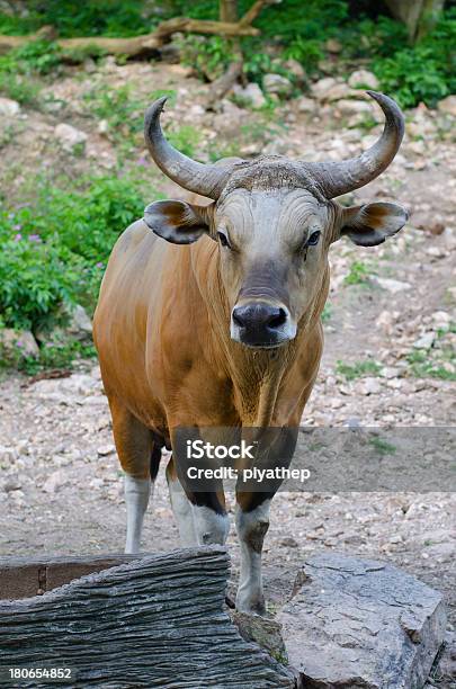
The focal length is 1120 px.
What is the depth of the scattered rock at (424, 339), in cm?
953.9
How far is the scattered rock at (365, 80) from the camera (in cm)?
1318.8
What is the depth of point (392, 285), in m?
10.477
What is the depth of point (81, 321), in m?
9.641
